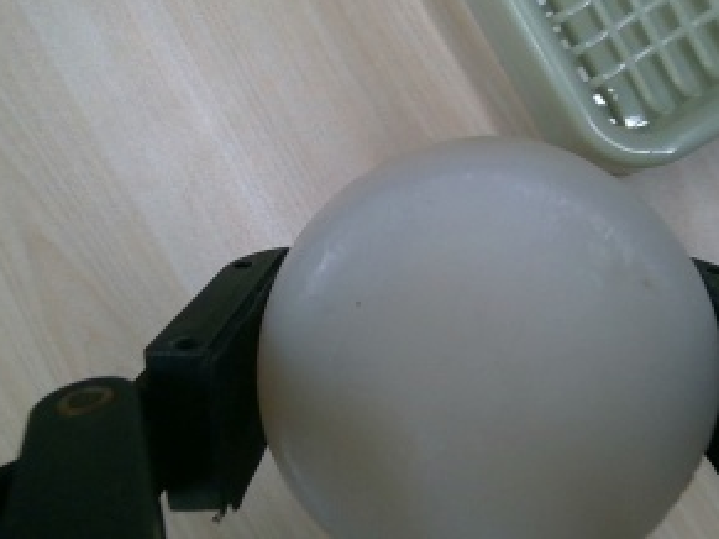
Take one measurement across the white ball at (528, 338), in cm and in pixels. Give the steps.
Real size ~ 6.3 cm
Opposite edges: (263, 338), (715, 338)
Size in the image = 715 - 263 = 452 px
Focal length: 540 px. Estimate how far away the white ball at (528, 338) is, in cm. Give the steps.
Depth = focal length * real size / size in the image = 540 * 6.3 / 452 = 7.5 cm
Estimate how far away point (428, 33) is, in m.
0.161
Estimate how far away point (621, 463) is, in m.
0.071
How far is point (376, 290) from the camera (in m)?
0.071
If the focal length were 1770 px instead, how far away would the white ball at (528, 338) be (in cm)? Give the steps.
Depth = focal length * real size / size in the image = 1770 * 6.3 / 452 = 24.7 cm
